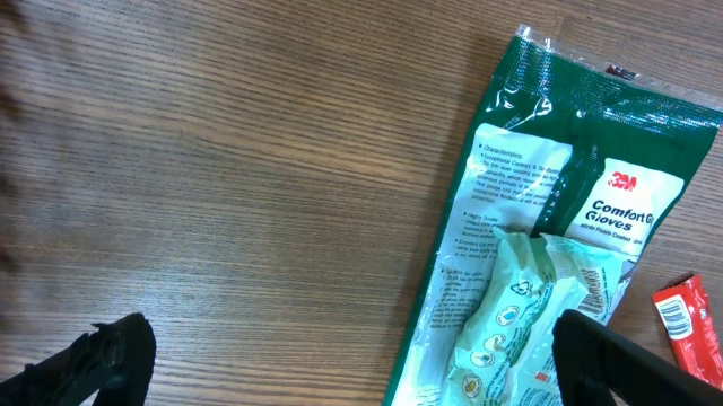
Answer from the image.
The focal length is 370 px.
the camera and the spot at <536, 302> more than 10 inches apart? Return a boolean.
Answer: false
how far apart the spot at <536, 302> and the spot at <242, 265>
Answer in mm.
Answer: 150 millimetres
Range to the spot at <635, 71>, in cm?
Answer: 18.8 centimetres
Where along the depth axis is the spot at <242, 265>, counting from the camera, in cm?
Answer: 19.2 centimetres
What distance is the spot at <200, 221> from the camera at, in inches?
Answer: 7.1 inches
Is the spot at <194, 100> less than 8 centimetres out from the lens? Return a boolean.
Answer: false
